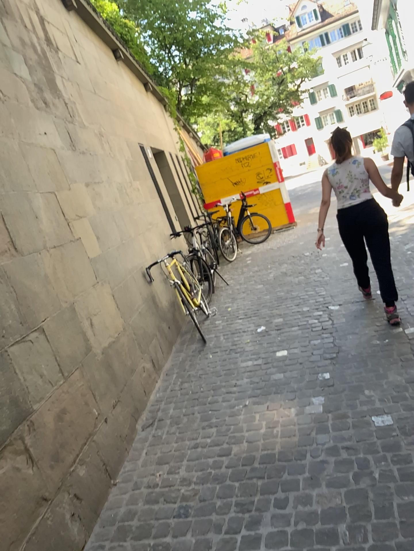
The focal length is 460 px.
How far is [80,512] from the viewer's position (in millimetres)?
2215

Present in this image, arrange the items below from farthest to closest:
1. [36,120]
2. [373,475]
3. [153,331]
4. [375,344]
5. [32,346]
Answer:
[153,331], [375,344], [36,120], [32,346], [373,475]

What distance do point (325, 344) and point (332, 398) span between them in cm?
93

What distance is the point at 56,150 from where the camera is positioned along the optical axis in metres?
3.37

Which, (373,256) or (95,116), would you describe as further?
(95,116)

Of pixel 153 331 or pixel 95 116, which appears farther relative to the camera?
pixel 95 116

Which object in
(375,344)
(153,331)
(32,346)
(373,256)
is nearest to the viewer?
(32,346)

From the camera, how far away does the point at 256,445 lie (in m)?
2.58

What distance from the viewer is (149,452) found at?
282 cm

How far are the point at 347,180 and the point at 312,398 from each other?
6.14 feet

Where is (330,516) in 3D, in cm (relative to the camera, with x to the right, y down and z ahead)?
(51, 102, 193)

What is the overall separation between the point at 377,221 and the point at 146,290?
2177 millimetres

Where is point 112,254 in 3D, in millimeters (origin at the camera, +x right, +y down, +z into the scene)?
(-788, -165, 3814)

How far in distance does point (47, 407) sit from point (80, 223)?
149cm

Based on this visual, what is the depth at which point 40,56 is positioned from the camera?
3822 mm

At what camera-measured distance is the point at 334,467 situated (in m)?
2.23

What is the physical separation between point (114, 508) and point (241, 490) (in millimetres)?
672

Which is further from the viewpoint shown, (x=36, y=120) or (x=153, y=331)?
(x=153, y=331)

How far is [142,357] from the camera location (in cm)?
375

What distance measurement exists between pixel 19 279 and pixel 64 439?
83 cm

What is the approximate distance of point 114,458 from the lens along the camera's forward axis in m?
2.70

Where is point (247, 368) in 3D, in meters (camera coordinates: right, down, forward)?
(0.32, 0.75, 3.70)

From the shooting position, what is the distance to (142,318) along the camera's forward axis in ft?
13.4
